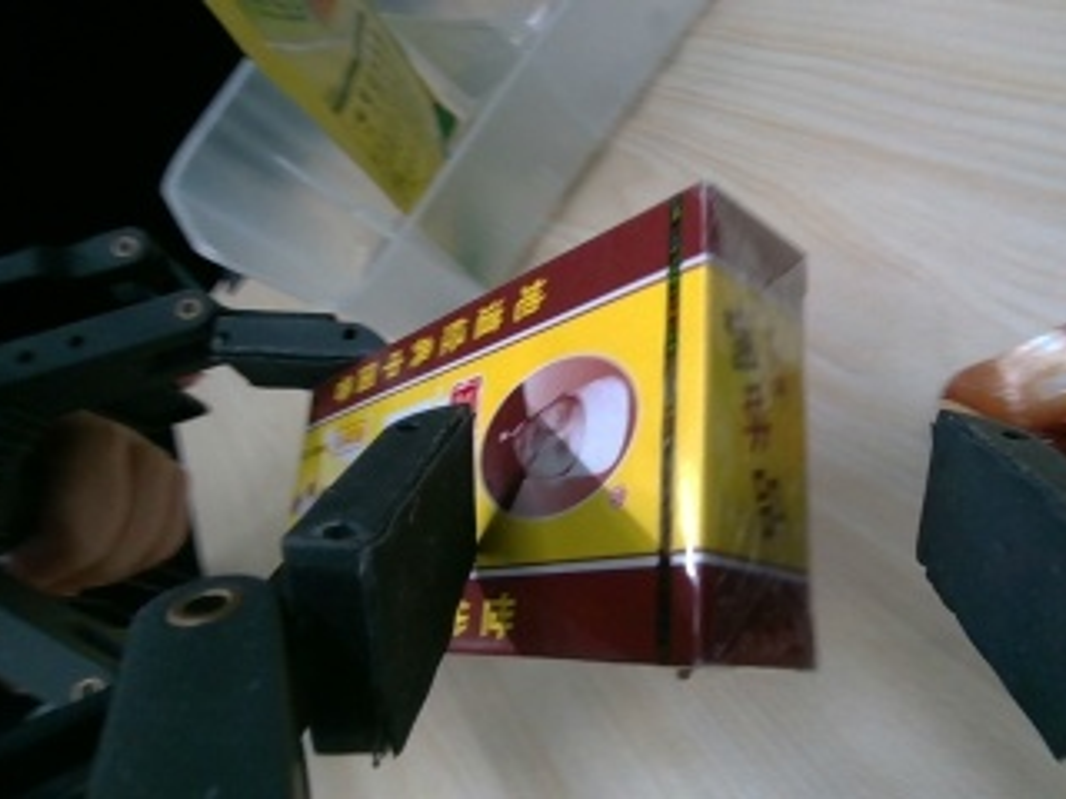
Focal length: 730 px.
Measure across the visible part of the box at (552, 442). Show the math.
True span ≈ 5.9 cm
Endpoints: (549, 264), (556, 657)
Span in pixels = √((556 − 549)² + (657 − 264)²) = 393 px
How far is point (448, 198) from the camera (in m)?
0.248
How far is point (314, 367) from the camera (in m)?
0.159
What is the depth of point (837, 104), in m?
0.222
